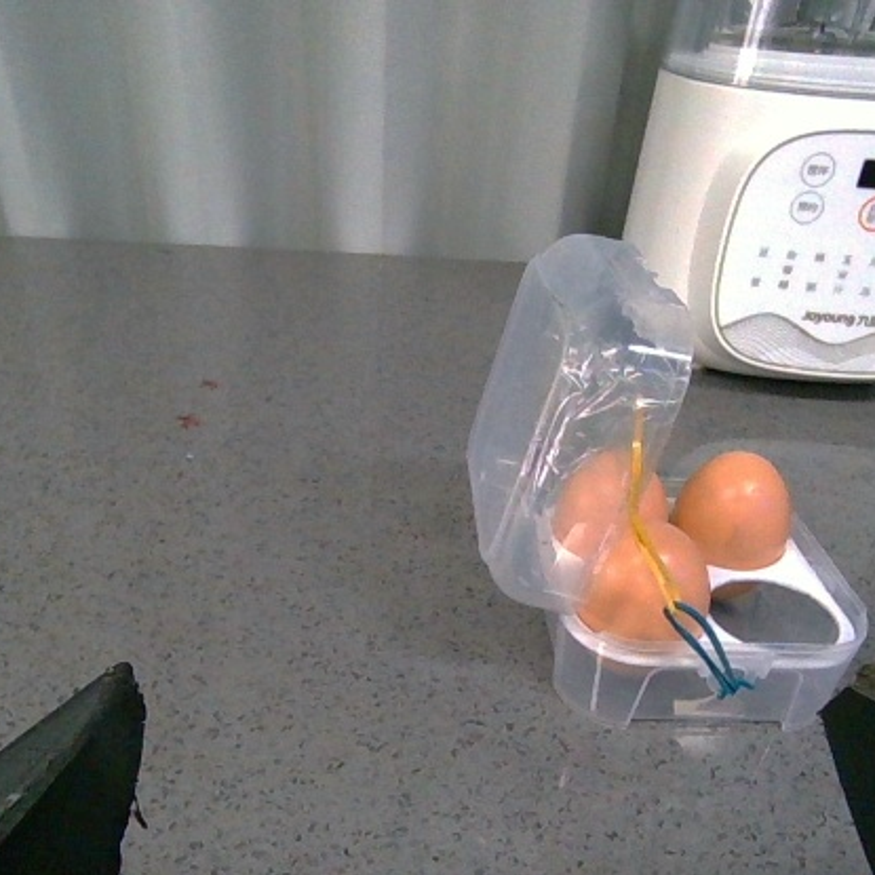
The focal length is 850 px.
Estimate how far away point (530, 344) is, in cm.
23.2
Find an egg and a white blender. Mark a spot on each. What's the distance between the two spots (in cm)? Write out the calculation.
Egg: pixel (732, 507), depth ≈ 29.1 cm
White blender: pixel (835, 152), depth ≈ 42.8 cm
Difference across the image ≈ 21.2 cm
Depth difference = 42.8 - 29.1 = 13.7 cm
Distance = sqrt(difference across the image^2 + depth difference^2) = sqrt(21.2^2 + 13.7^2) = 25.2 cm
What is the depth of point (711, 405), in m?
0.503
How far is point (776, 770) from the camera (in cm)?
25.4
